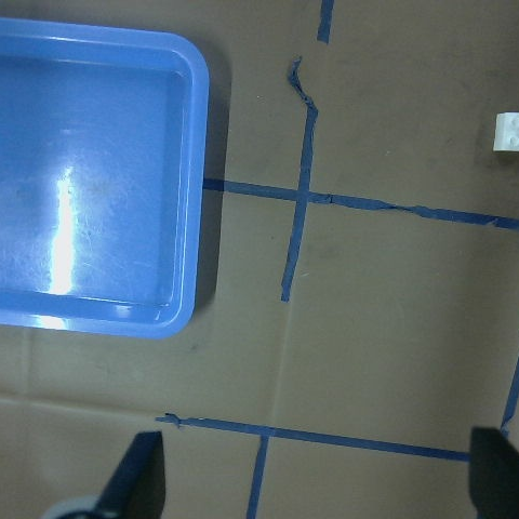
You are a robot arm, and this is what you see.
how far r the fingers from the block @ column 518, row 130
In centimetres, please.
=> 37.5
